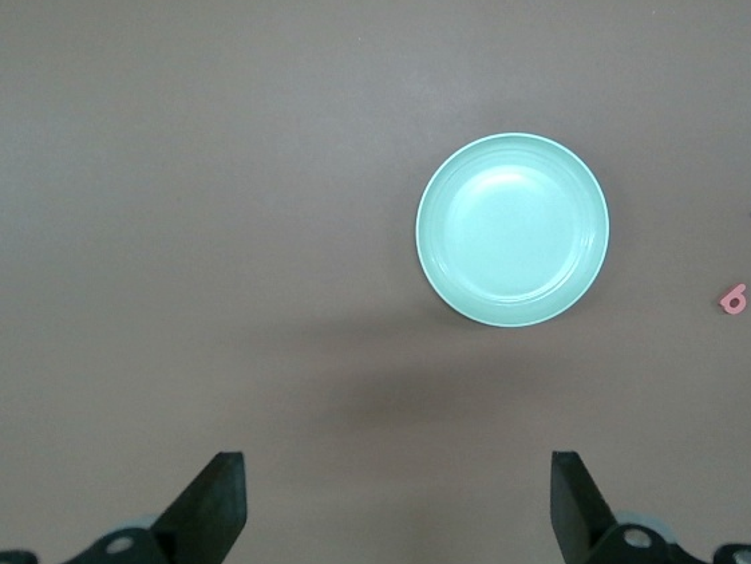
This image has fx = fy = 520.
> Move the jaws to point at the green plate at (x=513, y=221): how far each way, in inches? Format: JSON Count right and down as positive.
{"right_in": 3.7, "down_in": -3.0}
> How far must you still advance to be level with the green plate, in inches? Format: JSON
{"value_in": 15.2}
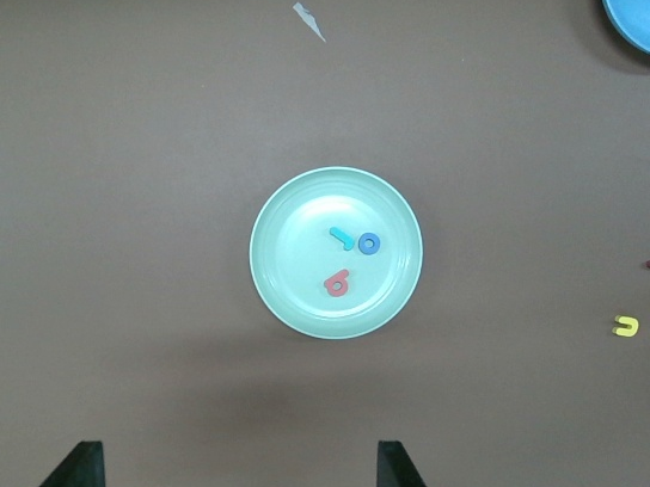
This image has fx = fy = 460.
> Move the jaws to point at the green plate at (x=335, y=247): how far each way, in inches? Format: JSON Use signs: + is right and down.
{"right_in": 3.3, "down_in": -2.4}
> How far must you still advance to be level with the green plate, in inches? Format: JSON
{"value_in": 15.2}
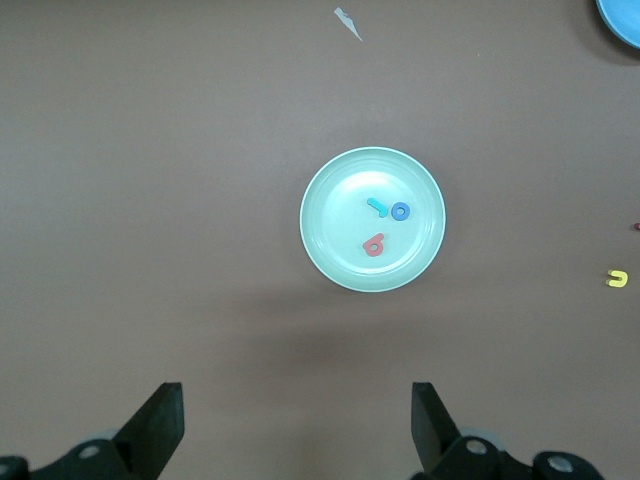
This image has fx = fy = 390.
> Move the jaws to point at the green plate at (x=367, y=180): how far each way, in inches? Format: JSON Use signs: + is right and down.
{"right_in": 2.8, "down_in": -4.6}
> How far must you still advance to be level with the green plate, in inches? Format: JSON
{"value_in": 15.1}
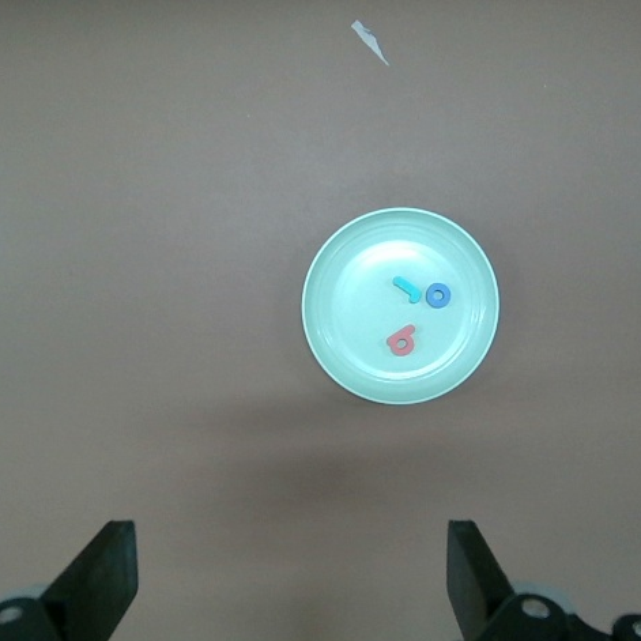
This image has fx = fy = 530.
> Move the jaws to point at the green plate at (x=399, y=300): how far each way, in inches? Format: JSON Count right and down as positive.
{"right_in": 3.3, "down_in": -2.4}
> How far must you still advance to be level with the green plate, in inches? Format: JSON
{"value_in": 15.3}
